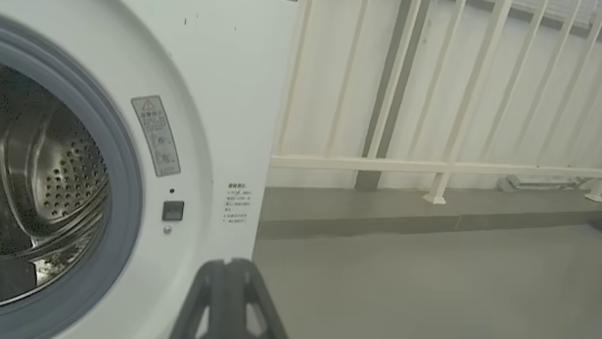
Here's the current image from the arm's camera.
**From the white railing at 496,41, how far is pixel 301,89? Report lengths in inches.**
roughly 29.9 inches

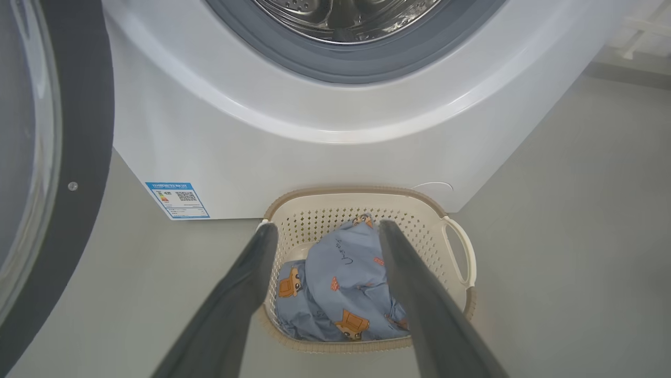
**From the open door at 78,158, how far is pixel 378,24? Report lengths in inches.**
roughly 11.6 inches

